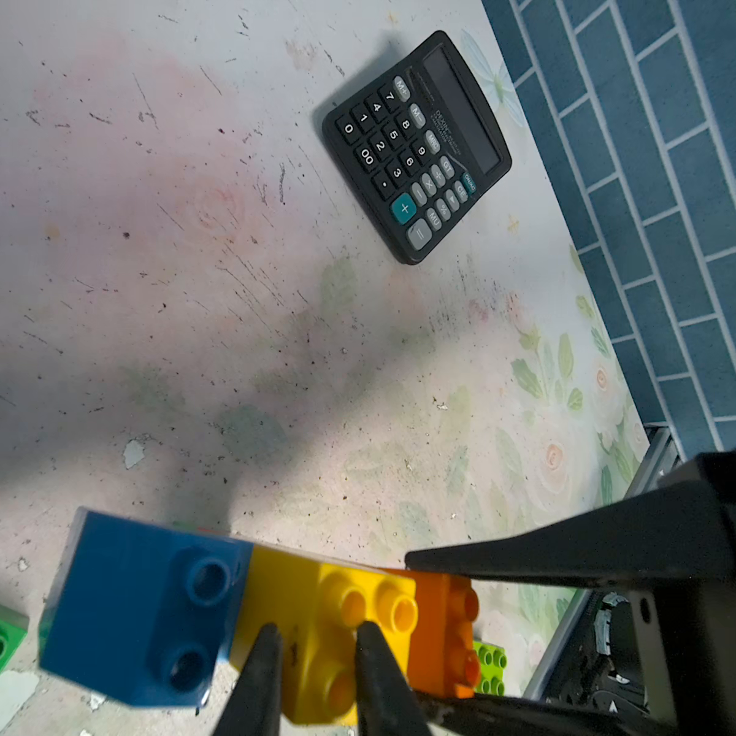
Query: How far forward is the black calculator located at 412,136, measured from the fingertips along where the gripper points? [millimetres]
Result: 306
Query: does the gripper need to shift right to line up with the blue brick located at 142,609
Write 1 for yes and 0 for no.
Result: 0
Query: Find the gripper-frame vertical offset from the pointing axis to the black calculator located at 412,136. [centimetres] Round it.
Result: up: 11
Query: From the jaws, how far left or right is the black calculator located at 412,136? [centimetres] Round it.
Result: right: 7
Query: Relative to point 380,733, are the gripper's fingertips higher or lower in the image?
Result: higher
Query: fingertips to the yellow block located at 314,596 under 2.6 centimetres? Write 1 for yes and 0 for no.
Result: 1
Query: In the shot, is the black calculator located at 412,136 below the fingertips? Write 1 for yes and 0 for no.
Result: 0
